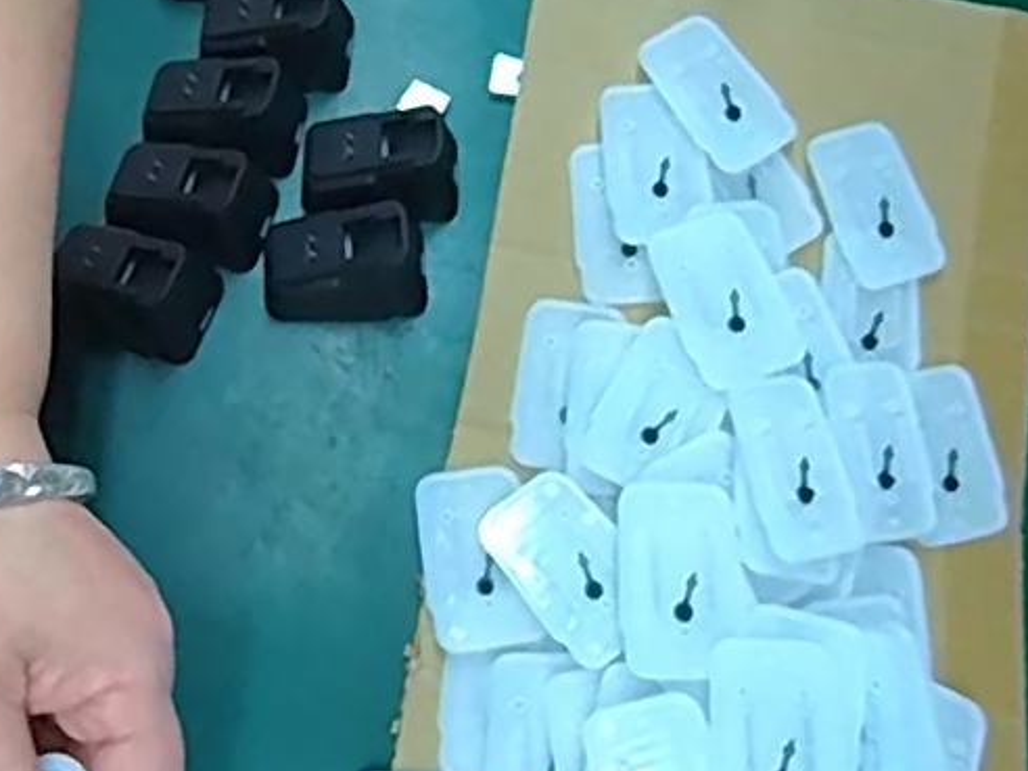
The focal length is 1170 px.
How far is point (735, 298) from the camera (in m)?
0.47
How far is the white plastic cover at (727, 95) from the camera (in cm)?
49.5
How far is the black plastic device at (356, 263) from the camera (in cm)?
49.0
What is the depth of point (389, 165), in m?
0.49
